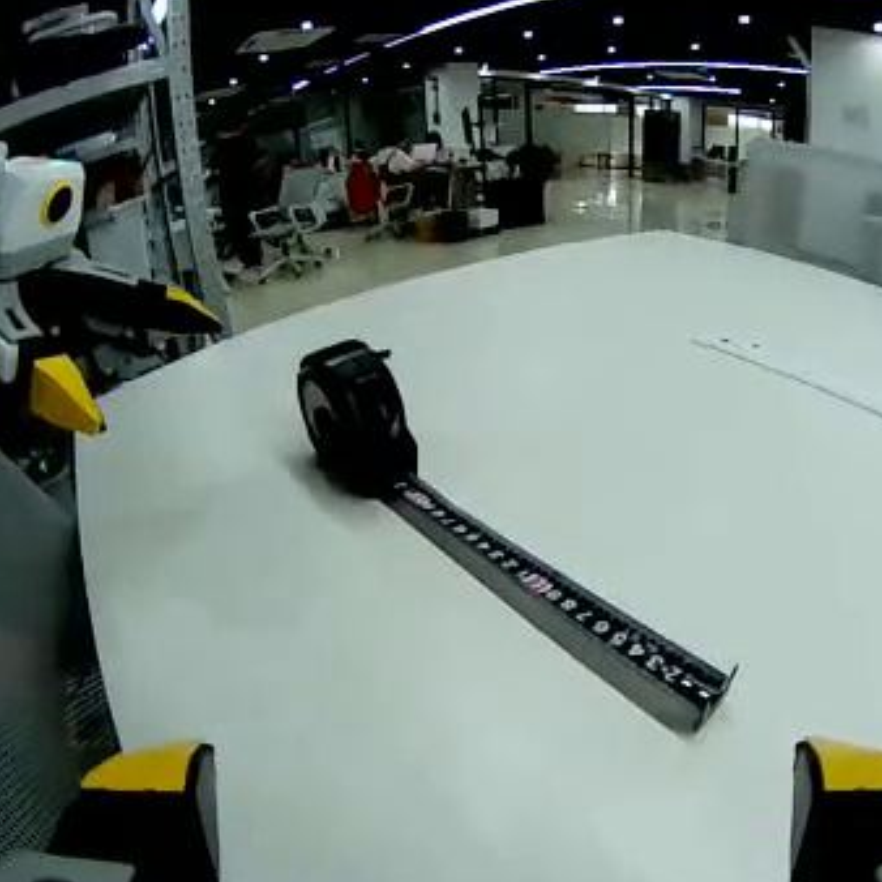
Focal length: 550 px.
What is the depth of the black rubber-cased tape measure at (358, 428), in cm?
34.2
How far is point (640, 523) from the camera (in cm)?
31.3
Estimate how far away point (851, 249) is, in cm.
90.9
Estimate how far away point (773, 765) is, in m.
0.187
